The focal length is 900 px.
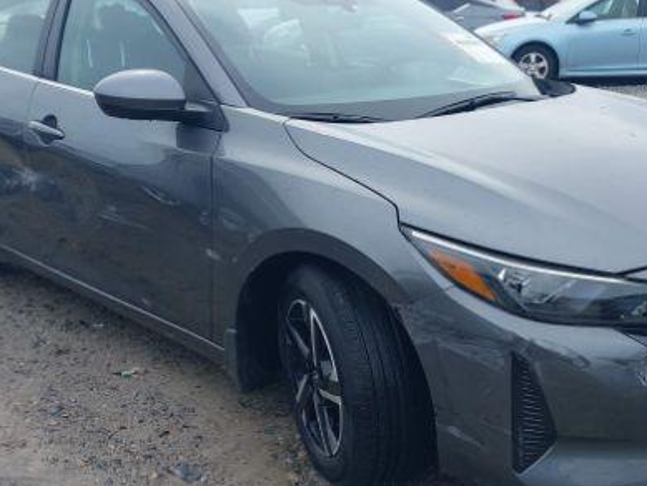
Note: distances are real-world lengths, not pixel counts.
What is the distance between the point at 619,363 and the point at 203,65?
5.75ft

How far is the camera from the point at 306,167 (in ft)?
9.05

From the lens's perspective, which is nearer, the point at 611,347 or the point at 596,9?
the point at 611,347

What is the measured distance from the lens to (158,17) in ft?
11.1

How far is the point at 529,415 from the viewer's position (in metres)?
2.30

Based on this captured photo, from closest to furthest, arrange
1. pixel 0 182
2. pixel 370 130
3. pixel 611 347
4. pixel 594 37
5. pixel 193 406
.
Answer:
pixel 611 347
pixel 370 130
pixel 193 406
pixel 0 182
pixel 594 37

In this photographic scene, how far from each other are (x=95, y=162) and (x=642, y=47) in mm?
10723

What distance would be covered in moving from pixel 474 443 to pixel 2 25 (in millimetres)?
3218

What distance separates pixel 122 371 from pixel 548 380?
6.85ft

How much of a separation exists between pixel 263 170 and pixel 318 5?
3.65ft

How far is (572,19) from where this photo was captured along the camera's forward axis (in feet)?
41.0

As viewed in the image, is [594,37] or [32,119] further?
[594,37]

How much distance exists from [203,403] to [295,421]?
1.46ft

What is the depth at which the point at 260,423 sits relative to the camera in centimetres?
334

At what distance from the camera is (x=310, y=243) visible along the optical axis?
2.66 meters

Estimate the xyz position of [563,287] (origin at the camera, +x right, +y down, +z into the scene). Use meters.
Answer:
(0.60, 0.11, 2.25)

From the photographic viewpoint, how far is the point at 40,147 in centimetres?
379

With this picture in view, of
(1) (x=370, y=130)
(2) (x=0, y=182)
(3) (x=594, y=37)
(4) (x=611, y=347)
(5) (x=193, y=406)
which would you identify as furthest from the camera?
(3) (x=594, y=37)

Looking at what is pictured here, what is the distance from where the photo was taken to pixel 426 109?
3.14 m

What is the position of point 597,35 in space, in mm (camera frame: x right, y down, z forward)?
(3807, -2873, 12426)

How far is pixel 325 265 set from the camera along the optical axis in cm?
272

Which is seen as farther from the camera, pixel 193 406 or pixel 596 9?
pixel 596 9

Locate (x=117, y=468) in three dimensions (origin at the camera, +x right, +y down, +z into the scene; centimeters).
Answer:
(-69, 76, 307)
